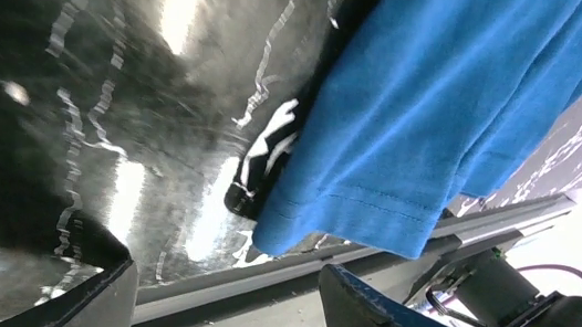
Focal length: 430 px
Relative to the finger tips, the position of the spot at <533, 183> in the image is higher.
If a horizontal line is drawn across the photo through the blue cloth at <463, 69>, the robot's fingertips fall below it.
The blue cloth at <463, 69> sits 110 mm from the gripper's fingertips.
